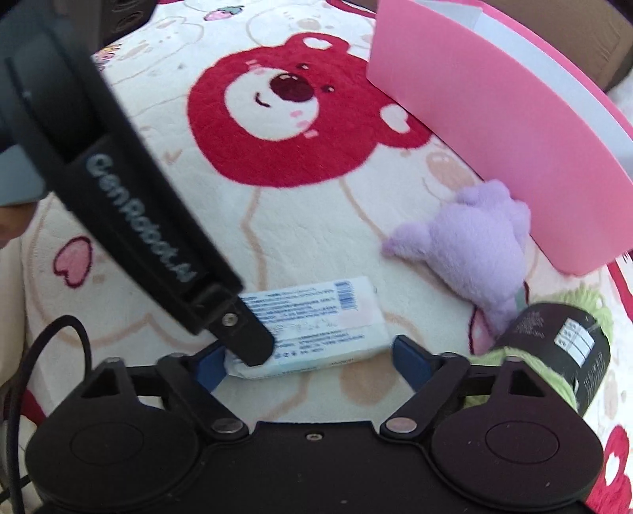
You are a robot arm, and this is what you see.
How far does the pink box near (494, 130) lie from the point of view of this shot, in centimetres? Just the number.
17.5

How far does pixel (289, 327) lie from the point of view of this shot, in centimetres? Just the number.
14.1

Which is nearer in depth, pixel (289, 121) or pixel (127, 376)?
pixel (127, 376)

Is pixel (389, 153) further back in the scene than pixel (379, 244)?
Yes

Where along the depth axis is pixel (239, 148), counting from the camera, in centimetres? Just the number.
20.7

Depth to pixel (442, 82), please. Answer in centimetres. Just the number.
18.5

